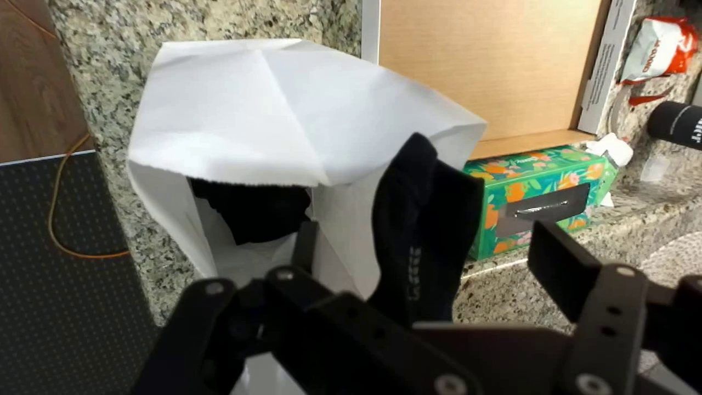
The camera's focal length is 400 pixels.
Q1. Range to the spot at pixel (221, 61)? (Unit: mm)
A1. 262

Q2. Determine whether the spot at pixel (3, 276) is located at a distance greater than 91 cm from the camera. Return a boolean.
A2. true

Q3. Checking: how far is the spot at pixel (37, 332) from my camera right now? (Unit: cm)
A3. 129.3

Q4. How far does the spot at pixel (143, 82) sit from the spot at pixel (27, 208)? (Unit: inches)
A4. 41.2

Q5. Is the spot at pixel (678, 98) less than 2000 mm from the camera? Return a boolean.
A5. true

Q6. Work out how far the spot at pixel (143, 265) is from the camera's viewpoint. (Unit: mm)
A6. 481

